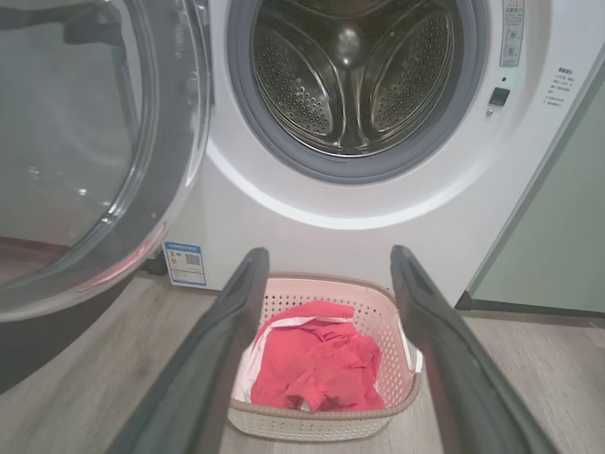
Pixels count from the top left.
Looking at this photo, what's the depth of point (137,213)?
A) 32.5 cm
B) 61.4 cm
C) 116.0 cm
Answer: A
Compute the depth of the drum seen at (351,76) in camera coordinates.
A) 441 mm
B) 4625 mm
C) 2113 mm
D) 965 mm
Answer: A
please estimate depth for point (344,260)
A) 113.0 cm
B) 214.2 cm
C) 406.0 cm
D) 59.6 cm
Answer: D
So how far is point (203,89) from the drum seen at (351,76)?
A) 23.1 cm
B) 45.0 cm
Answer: A
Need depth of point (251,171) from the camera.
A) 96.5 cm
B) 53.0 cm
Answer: B
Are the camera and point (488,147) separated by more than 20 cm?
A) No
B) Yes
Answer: B
